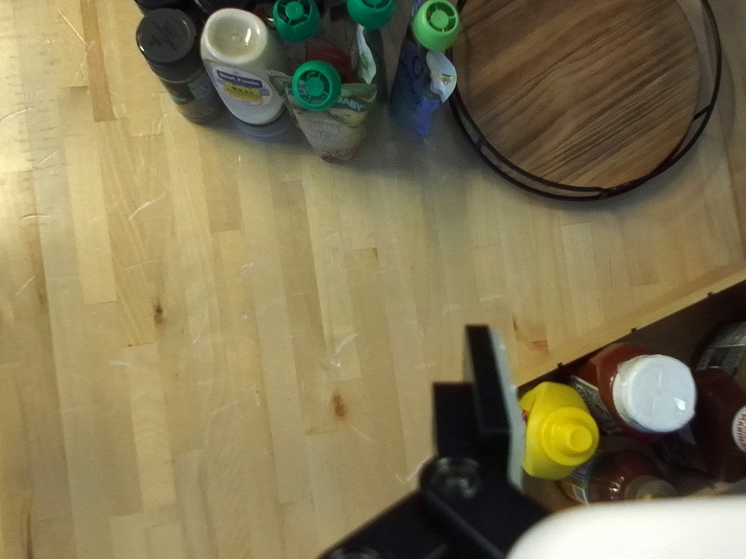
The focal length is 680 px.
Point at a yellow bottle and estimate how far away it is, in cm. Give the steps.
Pixel: (560, 445)
Opposite edges: (558, 383), (562, 478)
Apparent size = sqrt((562 - 558)^2 + (478 - 383)^2) = 95 px
True size: about 6.6 cm
Depth = focal length * true size / apparent size = 680 * 6.6 / 95 = 47.2 cm
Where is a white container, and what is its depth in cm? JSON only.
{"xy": [243, 49], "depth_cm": 47.4}
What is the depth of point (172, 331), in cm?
58.7
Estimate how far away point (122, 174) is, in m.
0.591
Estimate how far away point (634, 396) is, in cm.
45.6
